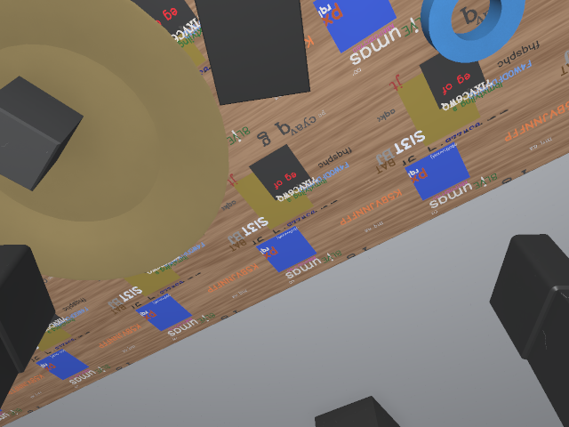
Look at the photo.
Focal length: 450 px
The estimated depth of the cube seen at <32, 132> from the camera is 0.3 m.
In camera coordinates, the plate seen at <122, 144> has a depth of 0.3 m.
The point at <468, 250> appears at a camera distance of 1.3 m.
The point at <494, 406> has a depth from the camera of 1.8 m.
